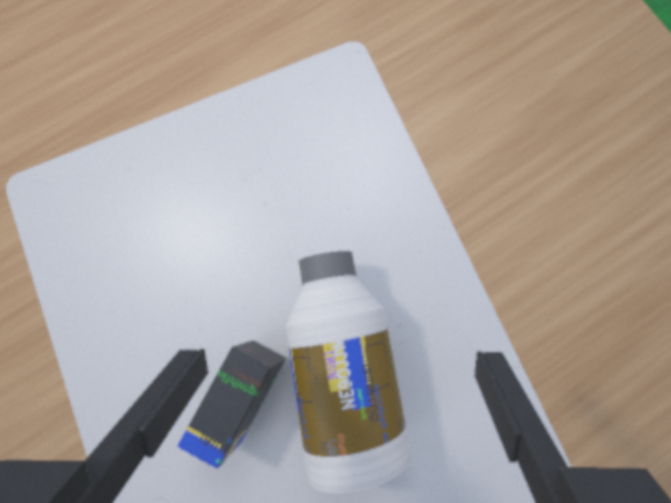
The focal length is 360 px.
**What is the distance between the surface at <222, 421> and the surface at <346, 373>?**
67 mm

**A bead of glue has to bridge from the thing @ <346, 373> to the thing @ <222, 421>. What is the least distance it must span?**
8 mm

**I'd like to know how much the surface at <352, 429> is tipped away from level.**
4 deg

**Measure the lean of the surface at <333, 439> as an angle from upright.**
72 deg

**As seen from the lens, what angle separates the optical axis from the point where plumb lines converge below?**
10 deg

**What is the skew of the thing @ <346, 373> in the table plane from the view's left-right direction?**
81 deg

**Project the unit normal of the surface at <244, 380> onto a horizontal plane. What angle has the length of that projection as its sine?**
0 deg

